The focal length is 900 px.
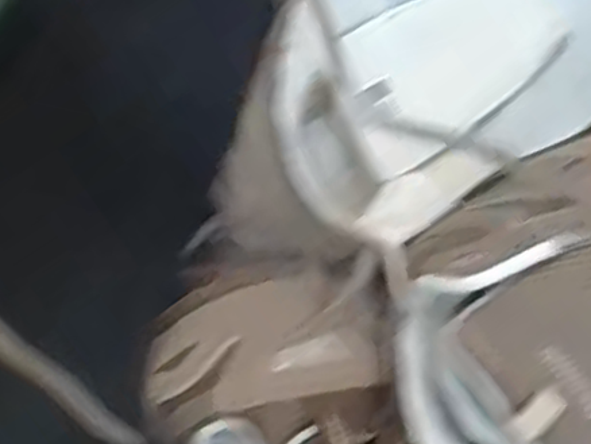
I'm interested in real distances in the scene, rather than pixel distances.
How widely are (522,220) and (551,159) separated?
0.056 m

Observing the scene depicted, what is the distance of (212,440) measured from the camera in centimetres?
45.6

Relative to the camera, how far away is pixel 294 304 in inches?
17.34

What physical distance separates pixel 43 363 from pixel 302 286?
13.4 cm

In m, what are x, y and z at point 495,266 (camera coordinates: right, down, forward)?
(0.083, 0.018, 0.371)

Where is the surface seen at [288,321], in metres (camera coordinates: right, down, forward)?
(-0.003, 0.048, 0.435)

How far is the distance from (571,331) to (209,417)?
0.566 ft

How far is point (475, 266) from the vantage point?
0.377 metres

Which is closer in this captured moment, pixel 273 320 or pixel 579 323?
pixel 579 323

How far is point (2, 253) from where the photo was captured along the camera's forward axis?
25.82 inches

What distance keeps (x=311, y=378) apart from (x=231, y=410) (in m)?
0.040

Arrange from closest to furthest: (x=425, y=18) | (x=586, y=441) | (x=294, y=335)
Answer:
(x=586, y=441) < (x=294, y=335) < (x=425, y=18)

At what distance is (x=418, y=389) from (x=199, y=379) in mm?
107

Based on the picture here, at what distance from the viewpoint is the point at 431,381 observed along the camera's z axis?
16.05 inches

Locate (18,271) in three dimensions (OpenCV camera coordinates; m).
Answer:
(-0.197, 0.035, 0.652)

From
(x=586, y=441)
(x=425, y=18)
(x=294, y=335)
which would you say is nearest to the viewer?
(x=586, y=441)

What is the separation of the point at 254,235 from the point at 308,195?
4.5 centimetres

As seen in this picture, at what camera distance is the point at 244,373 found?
0.429 metres

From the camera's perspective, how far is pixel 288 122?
0.517 meters

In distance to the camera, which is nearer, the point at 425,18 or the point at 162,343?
the point at 162,343

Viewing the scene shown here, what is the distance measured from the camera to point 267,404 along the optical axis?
1.382 ft

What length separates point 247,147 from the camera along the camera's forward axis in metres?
0.453
